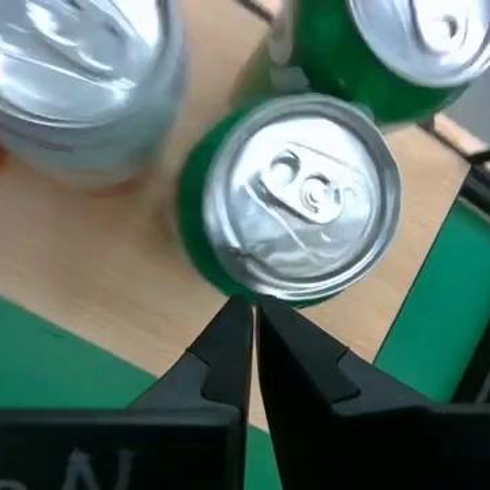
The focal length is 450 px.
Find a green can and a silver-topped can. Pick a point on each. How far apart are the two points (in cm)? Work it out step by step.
Green can: at (290, 184), depth ≈ 11.7 cm
Silver-topped can: at (66, 67), depth ≈ 10.7 cm
Difference in the image plane ≈ 6.2 cm
Depth difference = 11.7 − 10.7 = 1.0 cm
Distance = √(difference in the image plane² + depth difference²) = √(6.2² + 1.0²) = 6.3 cm
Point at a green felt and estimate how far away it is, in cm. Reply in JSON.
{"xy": [432, 340], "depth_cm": 31.3}
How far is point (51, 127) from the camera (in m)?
0.108
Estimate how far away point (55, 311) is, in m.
0.223
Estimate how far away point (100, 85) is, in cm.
10.9
